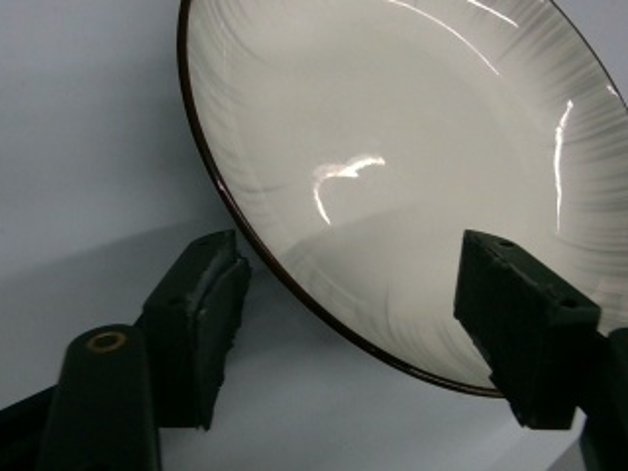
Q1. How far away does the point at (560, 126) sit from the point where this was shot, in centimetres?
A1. 19.2

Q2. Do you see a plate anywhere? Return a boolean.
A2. true

